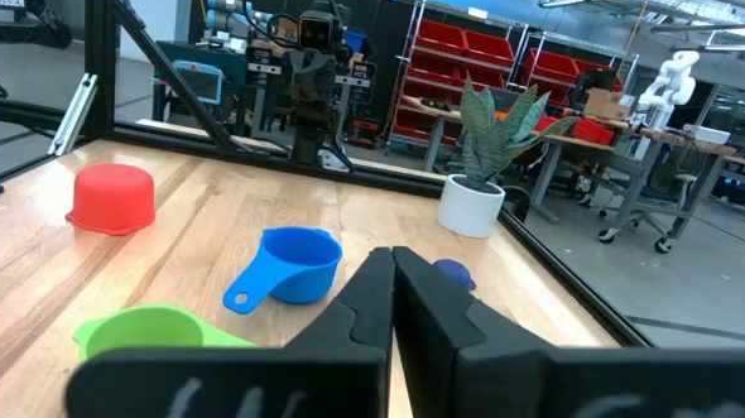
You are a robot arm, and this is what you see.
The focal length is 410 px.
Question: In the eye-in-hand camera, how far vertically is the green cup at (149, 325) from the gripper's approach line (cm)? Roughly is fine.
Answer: 13 down

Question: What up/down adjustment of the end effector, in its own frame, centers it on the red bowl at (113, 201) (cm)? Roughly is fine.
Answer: 10 down

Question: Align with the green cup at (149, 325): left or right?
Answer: left

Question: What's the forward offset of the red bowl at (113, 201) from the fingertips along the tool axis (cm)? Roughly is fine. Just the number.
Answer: 30

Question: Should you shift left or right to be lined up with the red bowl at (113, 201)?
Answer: left

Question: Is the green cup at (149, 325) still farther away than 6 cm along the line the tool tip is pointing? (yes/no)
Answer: yes

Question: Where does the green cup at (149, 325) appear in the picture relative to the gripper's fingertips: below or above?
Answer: below

